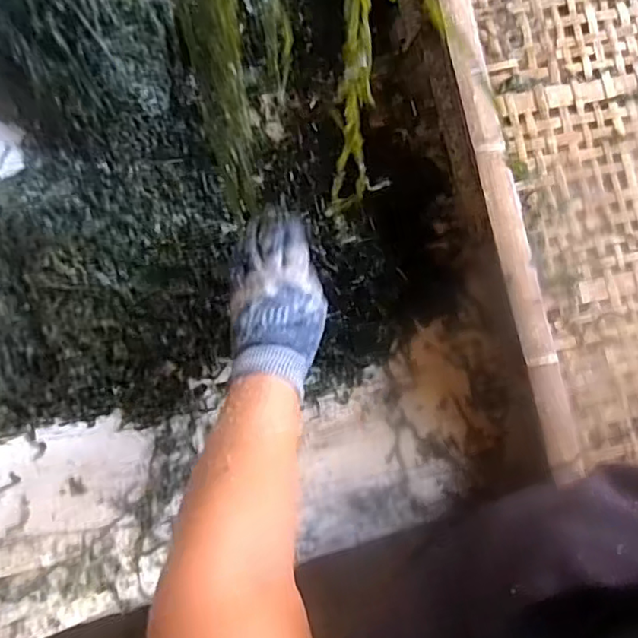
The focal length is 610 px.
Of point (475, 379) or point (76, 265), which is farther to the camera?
point (76, 265)

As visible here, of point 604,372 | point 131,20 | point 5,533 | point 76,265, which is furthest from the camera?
point 131,20

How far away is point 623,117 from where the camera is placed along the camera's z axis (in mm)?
597

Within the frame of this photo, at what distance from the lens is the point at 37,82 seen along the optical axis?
0.85 metres

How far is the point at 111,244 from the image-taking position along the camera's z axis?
781 millimetres

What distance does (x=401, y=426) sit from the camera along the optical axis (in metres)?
0.69

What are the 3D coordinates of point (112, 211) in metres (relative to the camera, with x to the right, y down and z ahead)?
(-0.243, -0.133, 0.806)

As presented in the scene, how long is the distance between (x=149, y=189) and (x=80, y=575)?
462 millimetres

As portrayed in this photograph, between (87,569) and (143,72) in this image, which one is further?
(143,72)

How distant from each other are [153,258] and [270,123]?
25.4cm

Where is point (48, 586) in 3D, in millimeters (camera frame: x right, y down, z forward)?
(-271, 279, 694)

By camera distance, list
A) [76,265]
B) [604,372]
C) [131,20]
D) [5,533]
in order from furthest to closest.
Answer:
[131,20]
[76,265]
[5,533]
[604,372]

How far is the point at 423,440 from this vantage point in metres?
0.67

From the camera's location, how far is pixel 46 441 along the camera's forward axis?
0.74 metres

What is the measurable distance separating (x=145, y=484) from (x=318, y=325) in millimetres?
274

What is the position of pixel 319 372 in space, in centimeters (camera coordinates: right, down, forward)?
(0.8, 6.4, 73.7)

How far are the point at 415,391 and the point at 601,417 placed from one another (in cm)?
21.7

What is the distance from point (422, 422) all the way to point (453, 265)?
0.700ft

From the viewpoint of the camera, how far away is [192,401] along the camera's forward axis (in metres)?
0.75

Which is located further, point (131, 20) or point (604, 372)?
point (131, 20)

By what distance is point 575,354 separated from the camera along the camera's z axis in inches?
22.90

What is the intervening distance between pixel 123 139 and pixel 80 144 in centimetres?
5.2

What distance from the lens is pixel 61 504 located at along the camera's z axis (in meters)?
0.70
